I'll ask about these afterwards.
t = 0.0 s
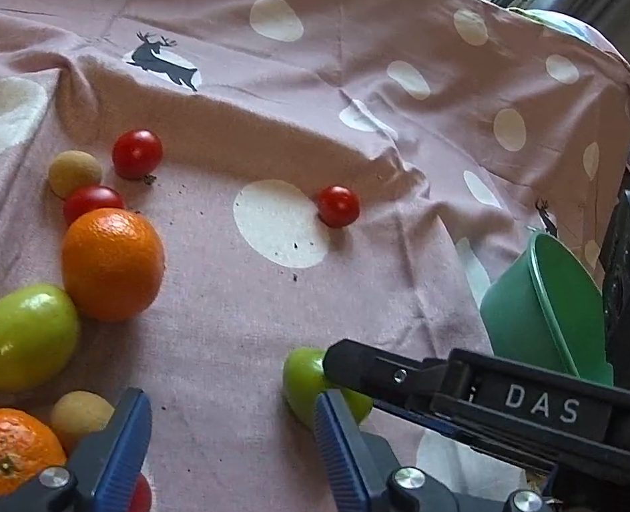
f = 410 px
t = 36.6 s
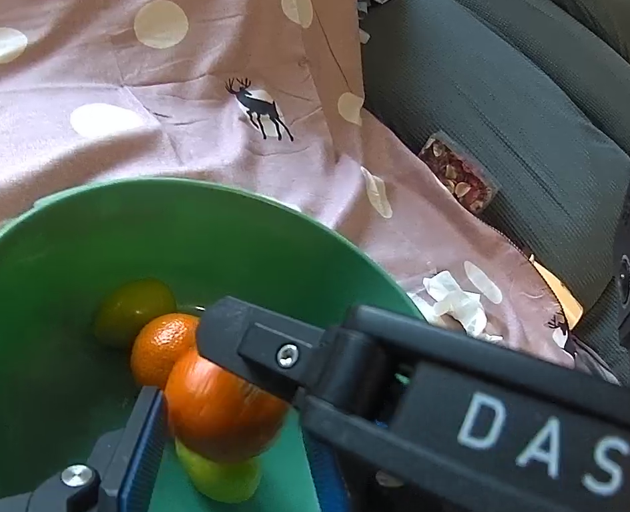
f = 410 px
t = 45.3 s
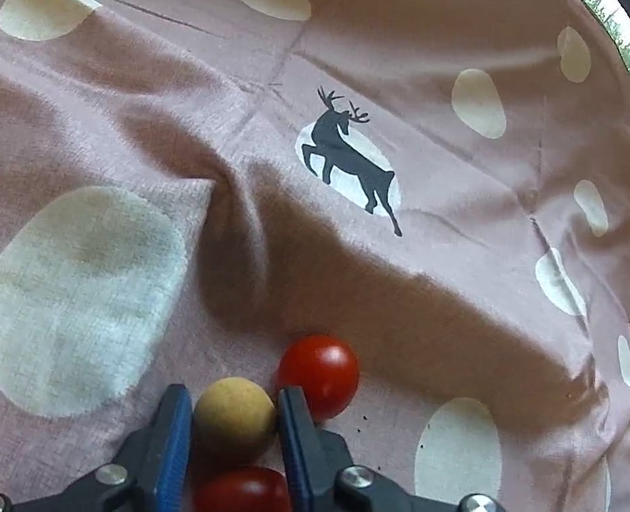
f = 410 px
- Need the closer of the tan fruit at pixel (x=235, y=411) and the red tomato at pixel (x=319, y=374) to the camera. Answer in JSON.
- {"result": "tan fruit"}
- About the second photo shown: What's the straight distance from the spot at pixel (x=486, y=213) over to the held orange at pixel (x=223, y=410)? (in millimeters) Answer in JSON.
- {"result_mm": 548}
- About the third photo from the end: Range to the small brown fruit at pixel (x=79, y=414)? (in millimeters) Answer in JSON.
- {"result_mm": 109}
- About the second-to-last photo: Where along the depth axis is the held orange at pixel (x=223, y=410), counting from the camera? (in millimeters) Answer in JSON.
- {"result_mm": 110}
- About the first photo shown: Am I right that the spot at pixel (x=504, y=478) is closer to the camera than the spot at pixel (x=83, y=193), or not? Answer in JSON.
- {"result": false}
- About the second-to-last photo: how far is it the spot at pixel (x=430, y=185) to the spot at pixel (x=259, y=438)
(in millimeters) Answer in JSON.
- {"result_mm": 506}
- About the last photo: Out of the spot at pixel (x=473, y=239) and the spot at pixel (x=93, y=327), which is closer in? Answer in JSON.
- {"result": "spot at pixel (x=93, y=327)"}
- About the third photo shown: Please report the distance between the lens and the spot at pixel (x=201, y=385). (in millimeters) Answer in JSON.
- {"result_mm": 124}
